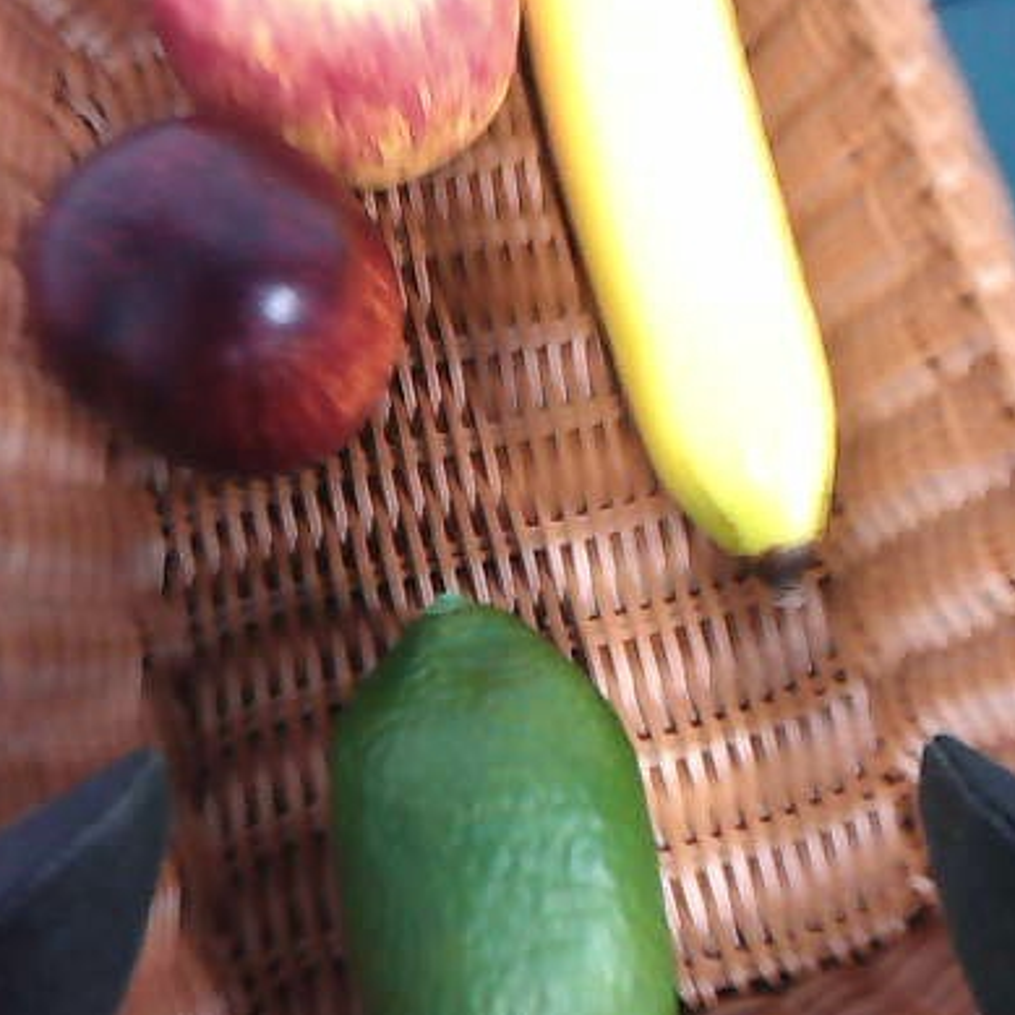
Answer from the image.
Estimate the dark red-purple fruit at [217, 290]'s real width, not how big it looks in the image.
64 millimeters

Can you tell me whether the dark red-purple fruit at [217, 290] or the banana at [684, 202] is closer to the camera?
The dark red-purple fruit

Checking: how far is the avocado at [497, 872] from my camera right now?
174 millimeters

